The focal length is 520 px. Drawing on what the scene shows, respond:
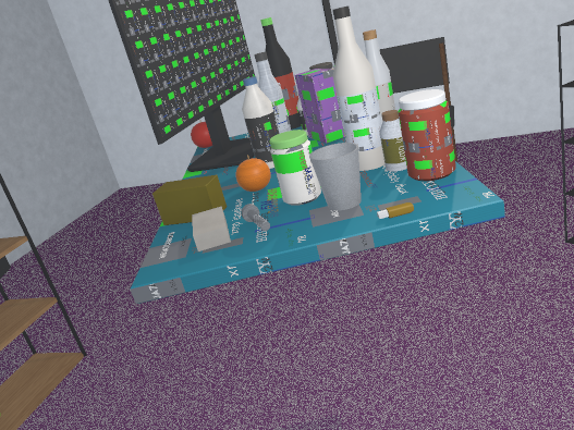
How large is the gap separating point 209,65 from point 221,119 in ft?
0.448

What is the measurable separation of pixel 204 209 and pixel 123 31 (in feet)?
1.201

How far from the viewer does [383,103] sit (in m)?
1.183

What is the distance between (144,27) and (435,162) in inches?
24.74

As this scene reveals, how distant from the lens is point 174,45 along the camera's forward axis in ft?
3.749

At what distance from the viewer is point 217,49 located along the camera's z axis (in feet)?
4.412

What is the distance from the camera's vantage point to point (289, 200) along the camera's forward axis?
36.38 inches

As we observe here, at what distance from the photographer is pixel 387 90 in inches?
46.24

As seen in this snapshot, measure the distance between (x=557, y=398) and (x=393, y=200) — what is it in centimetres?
106.8

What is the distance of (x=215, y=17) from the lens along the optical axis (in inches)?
53.24

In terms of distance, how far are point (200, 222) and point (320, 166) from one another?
0.226 m

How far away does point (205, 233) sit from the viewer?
2.742 ft

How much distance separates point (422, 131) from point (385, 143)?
11.5cm

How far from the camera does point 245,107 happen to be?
1.129 metres

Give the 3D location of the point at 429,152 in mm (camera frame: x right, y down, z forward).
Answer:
(239, -104, 857)

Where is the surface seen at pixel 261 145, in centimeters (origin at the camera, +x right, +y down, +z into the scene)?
(-5.5, -15.5, 115.0)

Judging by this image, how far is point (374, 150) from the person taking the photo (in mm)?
993

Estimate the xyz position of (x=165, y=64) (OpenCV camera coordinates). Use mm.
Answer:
(-256, -316, 1096)
